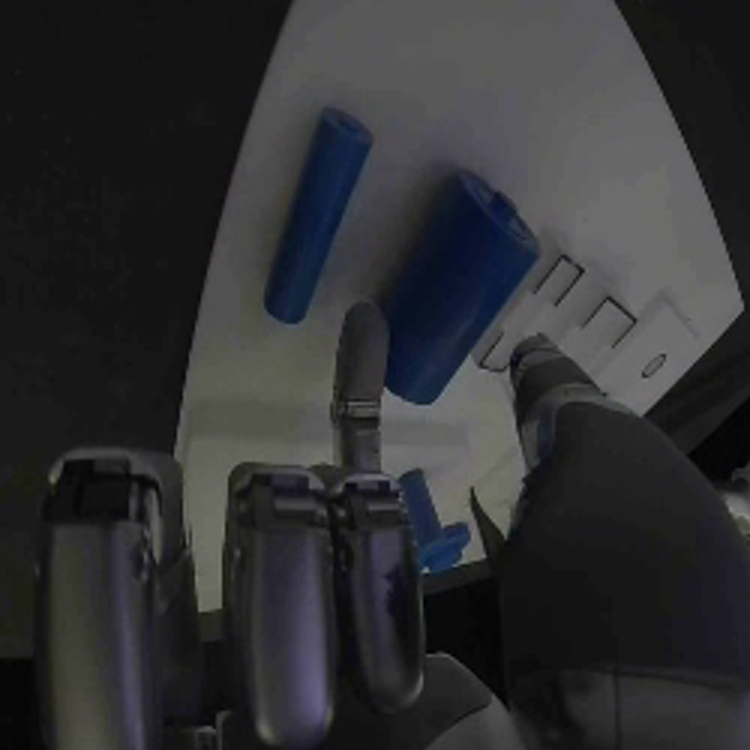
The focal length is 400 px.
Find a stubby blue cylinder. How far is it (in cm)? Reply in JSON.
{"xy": [475, 247], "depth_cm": 11.2}
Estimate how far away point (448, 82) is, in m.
0.101
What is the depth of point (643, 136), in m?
0.134
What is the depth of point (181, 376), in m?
0.137
